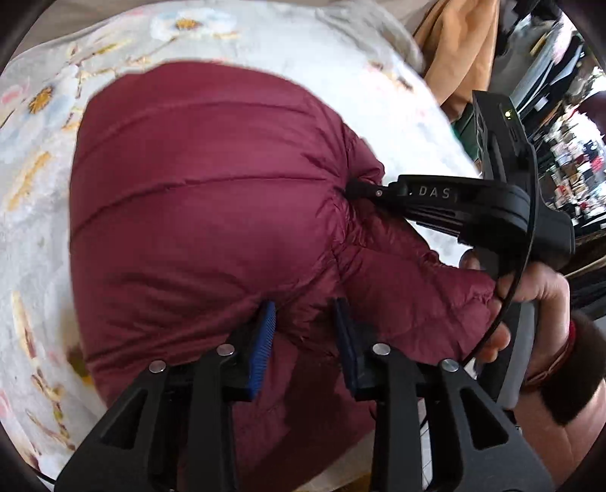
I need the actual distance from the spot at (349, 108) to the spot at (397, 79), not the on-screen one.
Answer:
Around 25.0 centimeters.
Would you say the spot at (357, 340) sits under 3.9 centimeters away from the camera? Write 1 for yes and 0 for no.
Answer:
0
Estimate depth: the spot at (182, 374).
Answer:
The camera is 6.8 centimeters from the spot at (182, 374).
